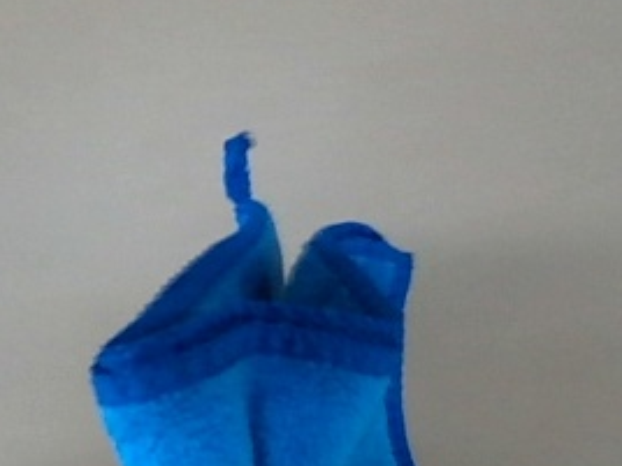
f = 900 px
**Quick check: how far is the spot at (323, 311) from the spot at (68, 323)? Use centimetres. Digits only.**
50.1

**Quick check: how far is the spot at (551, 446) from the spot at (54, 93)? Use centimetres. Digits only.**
38.2

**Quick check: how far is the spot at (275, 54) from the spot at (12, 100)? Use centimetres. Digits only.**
20.8

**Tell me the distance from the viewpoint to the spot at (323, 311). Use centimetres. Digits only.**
14.9

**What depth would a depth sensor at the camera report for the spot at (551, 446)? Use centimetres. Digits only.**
47.1

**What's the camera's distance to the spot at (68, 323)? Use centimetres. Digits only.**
61.8

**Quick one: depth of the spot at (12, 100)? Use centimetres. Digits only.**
61.5

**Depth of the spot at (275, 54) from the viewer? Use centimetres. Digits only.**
51.8

